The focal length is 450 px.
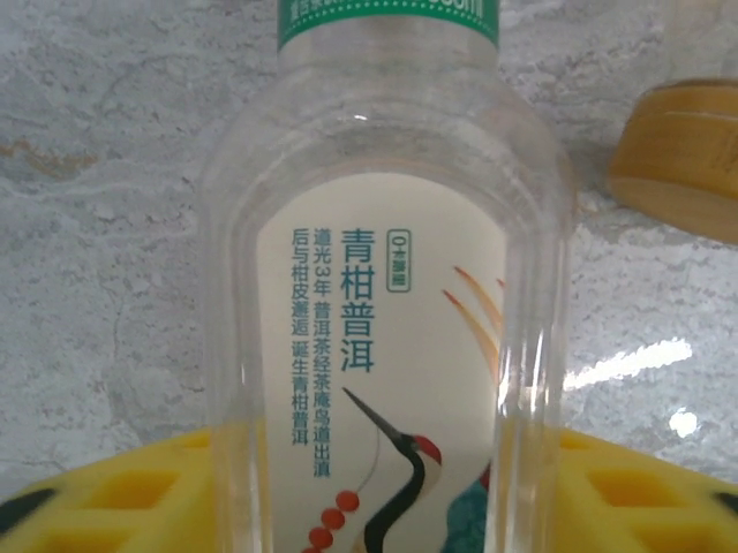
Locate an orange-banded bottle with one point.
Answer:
[680, 156]

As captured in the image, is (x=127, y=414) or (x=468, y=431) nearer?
(x=468, y=431)

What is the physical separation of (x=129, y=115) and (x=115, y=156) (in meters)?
0.01

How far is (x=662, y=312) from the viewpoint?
0.377 feet

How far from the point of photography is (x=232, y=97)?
11.4 centimetres

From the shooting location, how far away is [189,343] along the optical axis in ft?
0.39

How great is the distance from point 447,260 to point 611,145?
7.8 centimetres

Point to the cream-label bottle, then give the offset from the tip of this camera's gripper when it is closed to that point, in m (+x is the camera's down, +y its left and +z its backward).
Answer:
(381, 289), offset (-0.033, 0.000, 0.032)

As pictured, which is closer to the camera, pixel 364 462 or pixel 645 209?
pixel 364 462

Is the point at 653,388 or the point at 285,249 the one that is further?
the point at 653,388

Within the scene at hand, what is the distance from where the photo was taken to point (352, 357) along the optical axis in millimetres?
62

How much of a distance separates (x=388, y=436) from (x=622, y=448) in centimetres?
4.1

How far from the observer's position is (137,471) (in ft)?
0.23

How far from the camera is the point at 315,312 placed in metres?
0.06

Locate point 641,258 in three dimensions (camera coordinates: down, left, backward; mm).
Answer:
(-5, -68, -114)

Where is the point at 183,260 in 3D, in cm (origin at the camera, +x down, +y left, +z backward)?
(-0.4, 4.9, -11.7)

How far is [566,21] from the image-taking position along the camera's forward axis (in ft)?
0.37

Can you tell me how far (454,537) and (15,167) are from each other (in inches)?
5.29

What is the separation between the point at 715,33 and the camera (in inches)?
4.35
